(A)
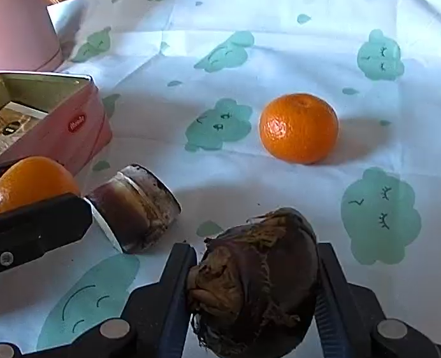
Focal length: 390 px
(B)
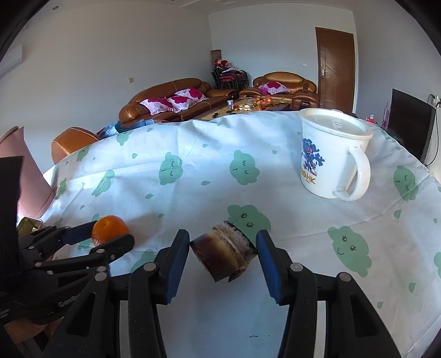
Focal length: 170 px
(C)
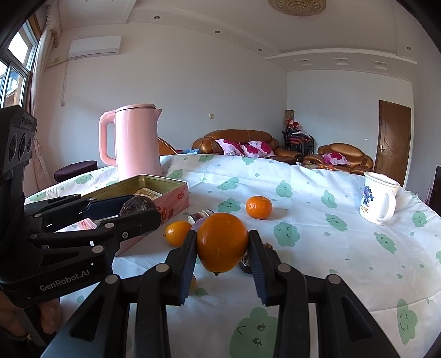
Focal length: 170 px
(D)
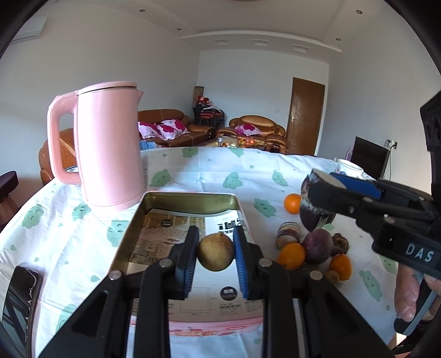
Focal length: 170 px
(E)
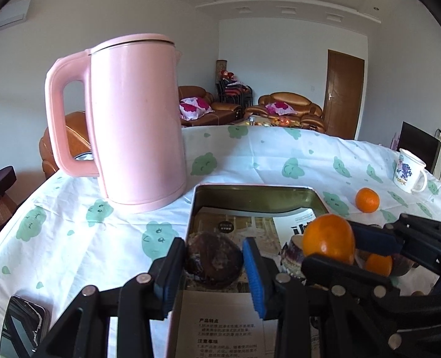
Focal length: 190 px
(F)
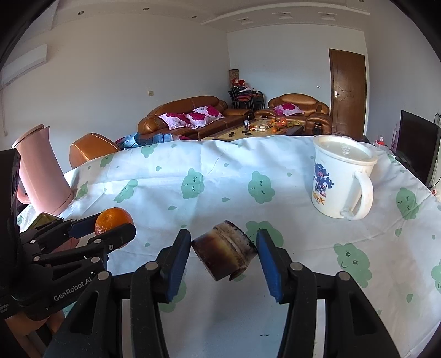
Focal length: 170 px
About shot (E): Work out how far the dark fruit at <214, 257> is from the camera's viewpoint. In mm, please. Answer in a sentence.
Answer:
The dark fruit at <214, 257> lies at roughly 103 millimetres from the camera.
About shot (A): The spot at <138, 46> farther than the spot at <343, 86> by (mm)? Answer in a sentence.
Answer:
The difference in camera distance, the spot at <138, 46> minus the spot at <343, 86>, is 109 millimetres.
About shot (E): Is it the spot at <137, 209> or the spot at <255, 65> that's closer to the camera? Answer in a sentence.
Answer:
Between the spot at <137, 209> and the spot at <255, 65>, the one more in the foreground is the spot at <137, 209>.
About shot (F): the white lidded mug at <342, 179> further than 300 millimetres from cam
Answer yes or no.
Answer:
No.
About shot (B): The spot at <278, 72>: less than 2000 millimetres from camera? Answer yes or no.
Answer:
No.
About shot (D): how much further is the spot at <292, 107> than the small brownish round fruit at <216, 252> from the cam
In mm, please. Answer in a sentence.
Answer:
Behind the small brownish round fruit at <216, 252>, at a greater camera distance, sits the spot at <292, 107>, by 3546 millimetres.
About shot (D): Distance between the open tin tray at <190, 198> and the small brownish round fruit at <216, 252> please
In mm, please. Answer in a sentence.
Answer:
The segment joining the open tin tray at <190, 198> and the small brownish round fruit at <216, 252> has a length of 183 millimetres.
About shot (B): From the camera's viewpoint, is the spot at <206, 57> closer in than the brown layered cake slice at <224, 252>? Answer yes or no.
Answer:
No.
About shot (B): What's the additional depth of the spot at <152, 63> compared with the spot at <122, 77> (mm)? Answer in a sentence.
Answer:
The spot at <152, 63> is more remote from the camera than the spot at <122, 77> by 376 millimetres.
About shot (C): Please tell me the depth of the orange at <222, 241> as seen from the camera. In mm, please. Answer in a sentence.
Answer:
The orange at <222, 241> has a depth from the camera of 99 millimetres.
